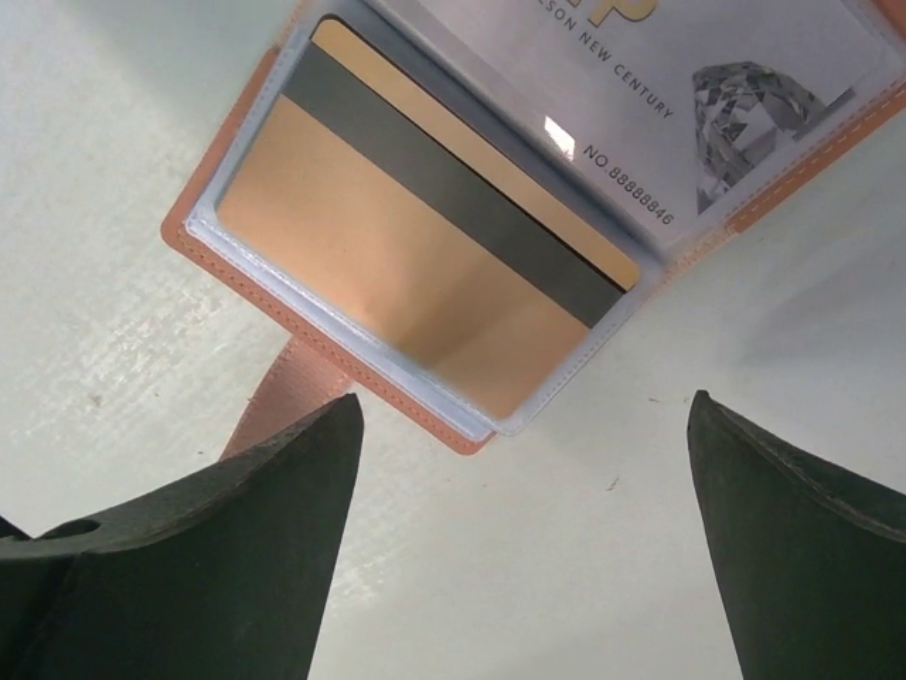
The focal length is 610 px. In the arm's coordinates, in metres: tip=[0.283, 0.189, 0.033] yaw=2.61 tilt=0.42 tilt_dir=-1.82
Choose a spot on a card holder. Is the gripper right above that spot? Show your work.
Card holder: at (476, 303)
Going straight down, the gripper lands at: (526, 393)
Offset right in the image ≈ -0.012 m
Offset up in the image ≈ 0.024 m
Image right, in the arm's axes = (cos(yaw), sin(yaw)) = (cos(2.61), sin(2.61)) = (-0.862, 0.507)
Image up, in the arm's axes = (-sin(yaw), cos(yaw)) = (-0.507, -0.862)
Move = offset right × image right + offset up × image up = -0.012 × (-0.862, 0.507) + 0.024 × (-0.507, -0.862) = (-0.002, -0.027) m
Goal = tip + move = (0.283, 0.189) + (-0.002, -0.027) = (0.281, 0.162) m
Length of the move = √((-0.002)² + (-0.027)²) = 0.027 m
Lined up (within 0.02 m)? 0.027 ≥ 0.02, so no
